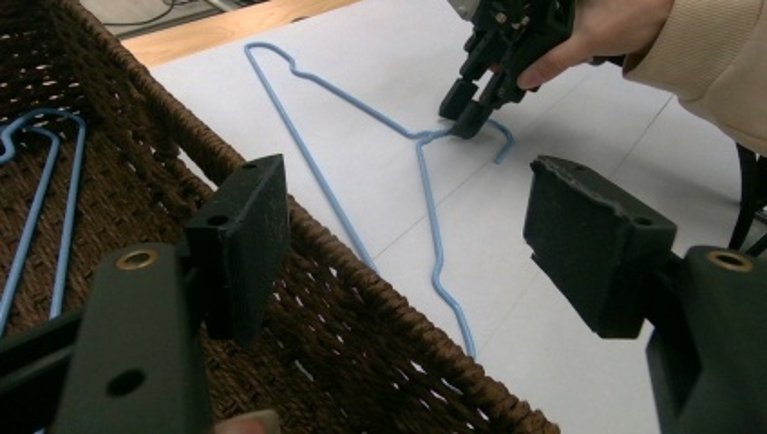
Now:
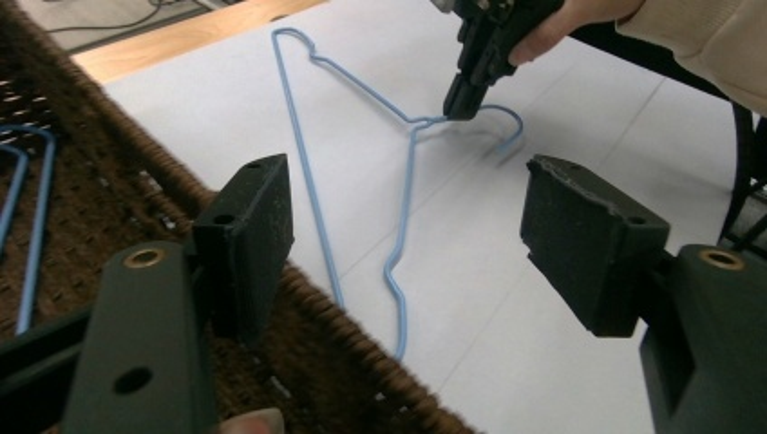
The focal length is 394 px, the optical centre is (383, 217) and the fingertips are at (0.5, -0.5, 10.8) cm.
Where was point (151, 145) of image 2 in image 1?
[199, 126]
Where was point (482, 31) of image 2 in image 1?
[491, 47]
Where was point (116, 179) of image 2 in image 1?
[153, 162]
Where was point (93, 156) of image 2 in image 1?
[128, 140]
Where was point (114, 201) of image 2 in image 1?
[144, 186]
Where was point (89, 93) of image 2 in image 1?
[138, 76]
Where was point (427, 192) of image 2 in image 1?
[434, 201]
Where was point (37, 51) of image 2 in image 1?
[85, 36]
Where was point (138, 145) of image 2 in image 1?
[187, 126]
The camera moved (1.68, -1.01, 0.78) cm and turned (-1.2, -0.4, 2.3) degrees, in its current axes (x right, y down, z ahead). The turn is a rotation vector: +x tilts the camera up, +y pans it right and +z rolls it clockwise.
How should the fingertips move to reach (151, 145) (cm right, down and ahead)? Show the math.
Same point in image 1: (199, 126)
Lens distortion: small
Without the rotation = (199, 126) rotated by (1.2, 0.4, -2.3) degrees = (198, 125)
Shift in x = 198 - 151 = 47 px
Pixels from centre = 198 - 383 = -185 px
Depth = (focal length × move right - pixels from centre × move ahead) / shift = (394 × 1.68 - (-185) × 0.78) / 47 = (661.92 - (-144.3)) / 47 = 806.22 / 47 = 17.2 cm
Right of the camera = (x - centre x) × depth / focal length = (151 - 383) × 17.2 / 394 = -10.1 cm
Down from the camera = (y - centre y) × depth / focal length = (145 - 217) × 17.2 / 394 = -3.1 cm
From the fingertips = (right, down, depth) - fingertips = (-10.1, -3.1, 17.2) - (0.5, -0.5, 10.8) = (-10.6, -2.6, 6.4) cm
Between the fingers? no
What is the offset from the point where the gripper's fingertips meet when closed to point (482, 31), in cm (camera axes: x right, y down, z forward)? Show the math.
Same point in image 1: (491, 47)
Lens distortion: small
Without the rotation = (491, 47) rotated by (1.2, 0.4, -2.3) degrees = (488, 32)
Shift in x = 488 - 482 = 6 px, too small to triangulate
Estimated depth ≈ 31.4 cm
Right of the camera = (x - centre x) × depth / focal length = (482 - 383) × 31.4 / 394 = 7.9 cm
Down from the camera = (y - centre y) × depth / focal length = (31 - 217) × 31.4 / 394 = -14.8 cm
From the fingertips = (right, down, depth) - fingertips = (7.9, -14.8, 31.4) - (0.5, -0.5, 10.8) = (7.4, -14.3, 20.6) cm
Between the fingers? no
